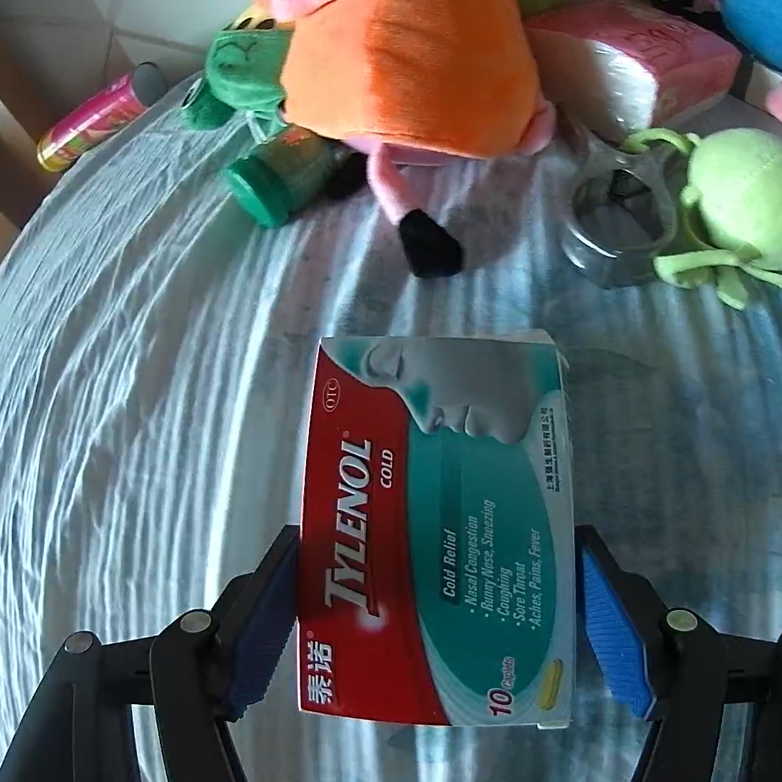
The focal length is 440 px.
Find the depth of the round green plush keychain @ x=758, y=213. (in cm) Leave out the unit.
11.4
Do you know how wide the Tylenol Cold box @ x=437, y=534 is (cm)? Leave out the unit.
6.6
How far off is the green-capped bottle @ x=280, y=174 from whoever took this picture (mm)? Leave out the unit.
163
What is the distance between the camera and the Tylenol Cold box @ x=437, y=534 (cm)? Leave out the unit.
10.1
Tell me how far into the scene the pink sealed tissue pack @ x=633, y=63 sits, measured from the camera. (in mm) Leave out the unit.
131
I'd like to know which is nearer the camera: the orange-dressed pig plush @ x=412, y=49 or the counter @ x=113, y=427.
orange-dressed pig plush
